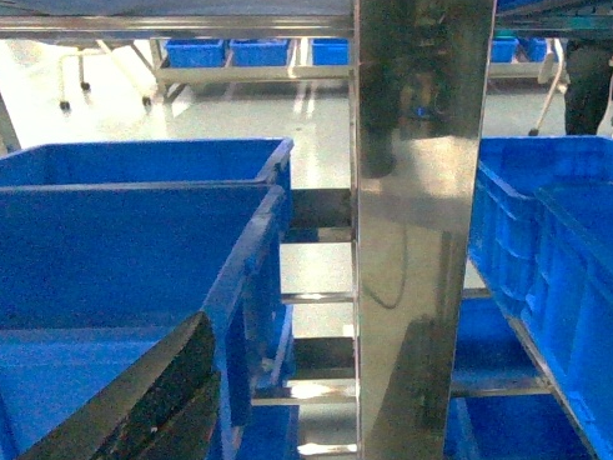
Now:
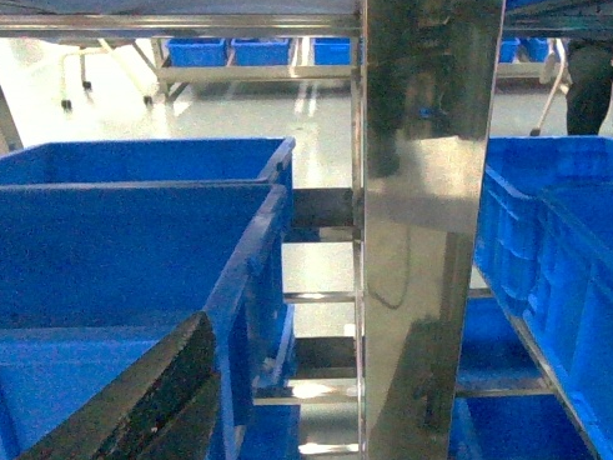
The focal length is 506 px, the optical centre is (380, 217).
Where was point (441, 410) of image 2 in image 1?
[437, 409]
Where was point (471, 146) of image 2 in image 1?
[463, 146]
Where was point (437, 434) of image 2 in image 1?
[433, 433]
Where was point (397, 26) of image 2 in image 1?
[391, 27]
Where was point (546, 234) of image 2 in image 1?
[543, 233]
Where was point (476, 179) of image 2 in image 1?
[468, 179]
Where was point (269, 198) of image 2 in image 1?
[266, 198]
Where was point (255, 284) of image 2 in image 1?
[253, 284]
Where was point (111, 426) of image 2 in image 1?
on the gripper
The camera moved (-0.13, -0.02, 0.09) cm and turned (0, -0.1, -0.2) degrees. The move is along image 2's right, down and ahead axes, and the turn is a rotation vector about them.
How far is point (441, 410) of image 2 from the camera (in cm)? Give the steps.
In image 1: (437, 409)
Lens distortion: small
Corrected for the turn = (437, 409) rotated by (0, 0.1, 0.2) degrees = (437, 409)
Shift in x = 437 − 441 = -4 px, too small to triangulate
Depth by eye ≈ 20.9 cm
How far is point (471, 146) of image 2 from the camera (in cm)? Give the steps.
In image 1: (463, 146)
Lens distortion: small
Corrected for the turn = (463, 146) rotated by (0, 0.1, 0.2) degrees = (464, 146)
Shift in x = 464 − 471 = -7 px, too small to triangulate
Depth by eye ≈ 15.3 cm
